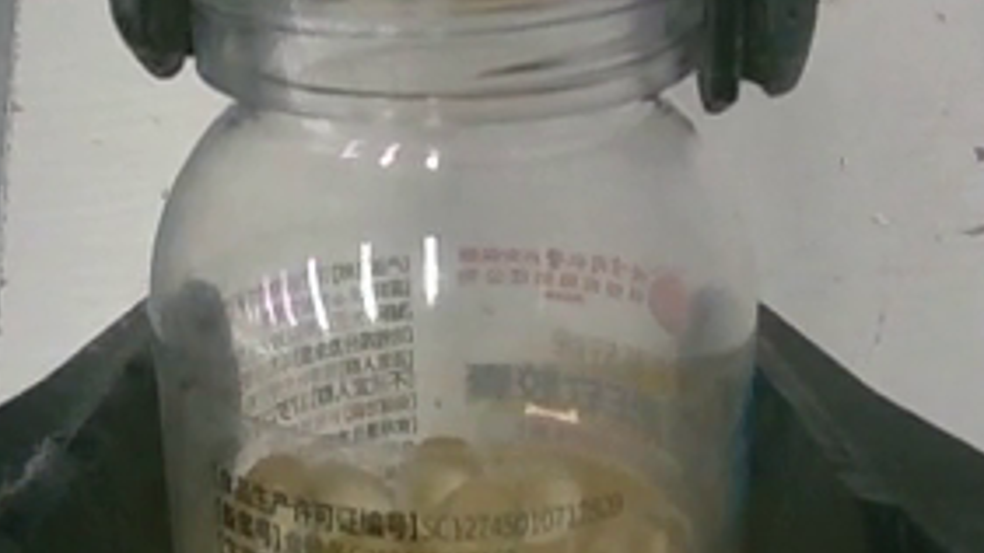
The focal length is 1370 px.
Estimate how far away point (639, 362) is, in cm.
9.9
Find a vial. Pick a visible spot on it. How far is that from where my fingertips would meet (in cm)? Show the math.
Where the fingertips would meet: at (461, 315), depth ≈ 14.9 cm
Vial: at (456, 302), depth ≈ 9.5 cm
Forward = object depth − fingertip depth = 9.5 − 14.9 = -5.4 cm
Right of the fingertips ≈ 0.0 cm
Down from the fingertips ≈ -0.7 cm
Distance = √(forward² + right² + down²) = √((-5.4)² + 0.0² + (-0.7)²) = 5.4 cm
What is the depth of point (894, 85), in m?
0.319
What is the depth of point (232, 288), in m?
0.099
